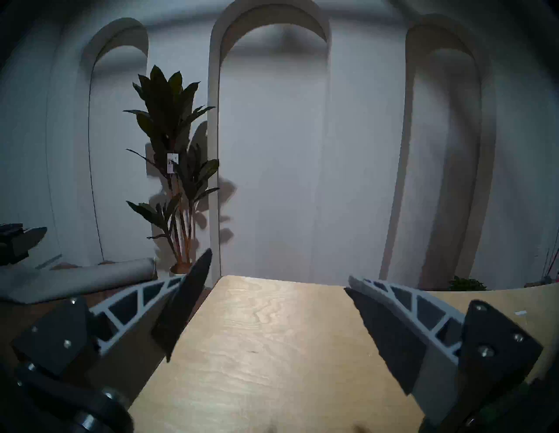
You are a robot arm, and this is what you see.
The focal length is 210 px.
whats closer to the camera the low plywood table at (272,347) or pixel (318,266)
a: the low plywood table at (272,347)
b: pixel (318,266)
a
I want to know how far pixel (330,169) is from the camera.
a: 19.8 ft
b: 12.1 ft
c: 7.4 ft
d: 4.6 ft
d
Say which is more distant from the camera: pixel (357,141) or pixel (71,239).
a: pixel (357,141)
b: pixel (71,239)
b
